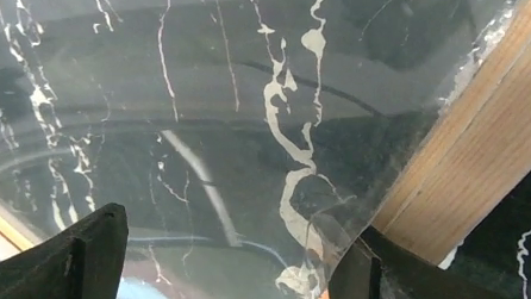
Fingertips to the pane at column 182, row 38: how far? 5.8 cm
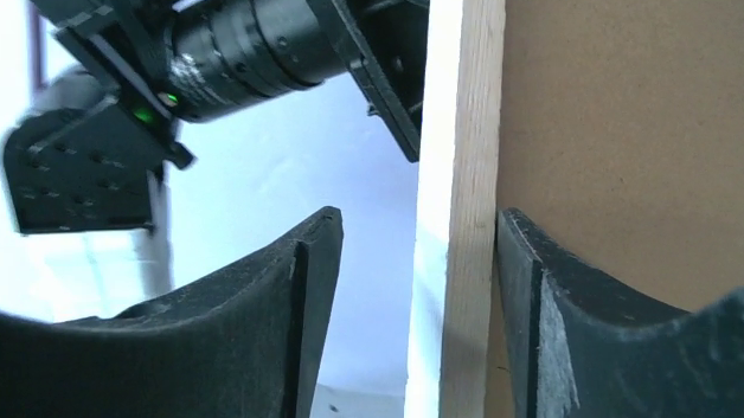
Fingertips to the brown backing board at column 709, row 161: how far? 11.1 cm
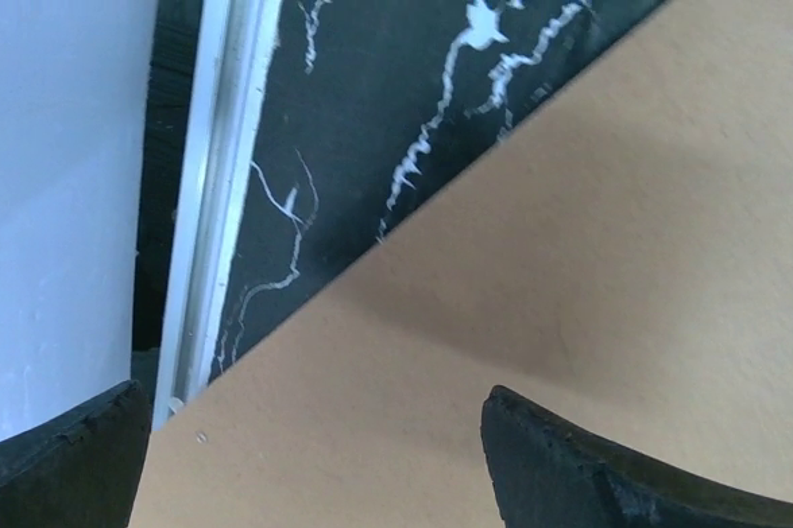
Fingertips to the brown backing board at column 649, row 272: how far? 8.7 cm
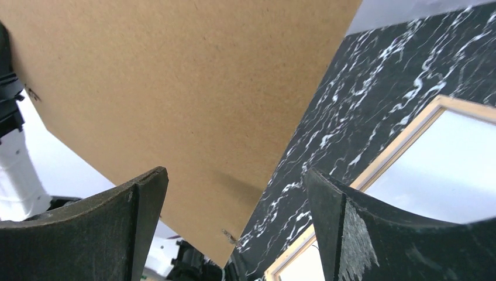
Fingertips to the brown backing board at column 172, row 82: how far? 6.2 cm
